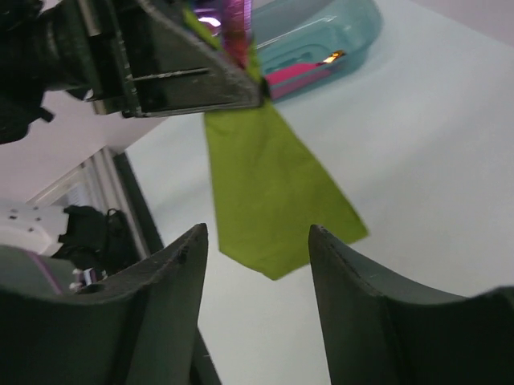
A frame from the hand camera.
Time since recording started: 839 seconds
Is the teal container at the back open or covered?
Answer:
Open at the top
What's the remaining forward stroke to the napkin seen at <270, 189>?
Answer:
~5.6 cm
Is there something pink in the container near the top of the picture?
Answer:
Yes, something pink can be seen in it.
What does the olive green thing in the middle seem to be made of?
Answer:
It seems to be made of thin fabric.
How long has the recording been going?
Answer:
839 seconds
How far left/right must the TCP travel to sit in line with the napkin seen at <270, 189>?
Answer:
0.8 cm to the right
